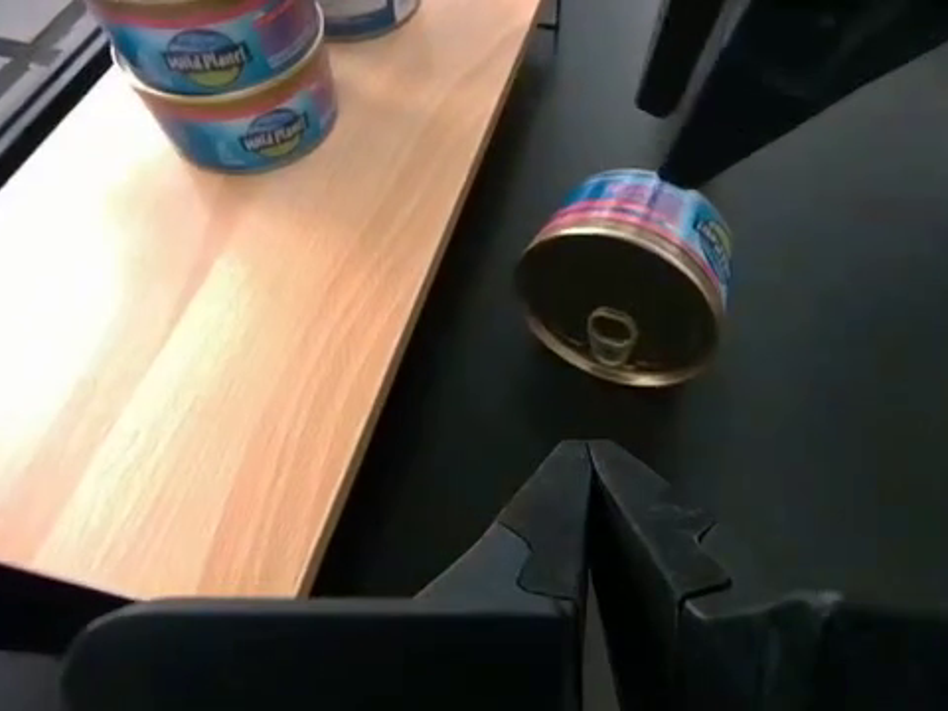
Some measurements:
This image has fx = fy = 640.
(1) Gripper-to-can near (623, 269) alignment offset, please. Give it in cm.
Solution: Go 2.2 centimetres to the right and 0.8 centimetres up.
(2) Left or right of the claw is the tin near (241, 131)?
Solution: Left, I think.
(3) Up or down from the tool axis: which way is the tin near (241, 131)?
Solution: In the gripper's frame, the vertical direction toward the tin near (241, 131) is up.
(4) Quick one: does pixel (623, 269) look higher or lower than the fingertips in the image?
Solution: Pixel (623, 269) is higher in the image.
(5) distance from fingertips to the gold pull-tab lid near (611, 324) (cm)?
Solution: I'd put it at 15.3 centimetres.
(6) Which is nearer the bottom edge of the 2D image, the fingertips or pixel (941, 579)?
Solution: Pixel (941, 579) is closer to the bottom edge than the fingertips.
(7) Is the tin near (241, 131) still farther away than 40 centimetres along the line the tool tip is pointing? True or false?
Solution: false
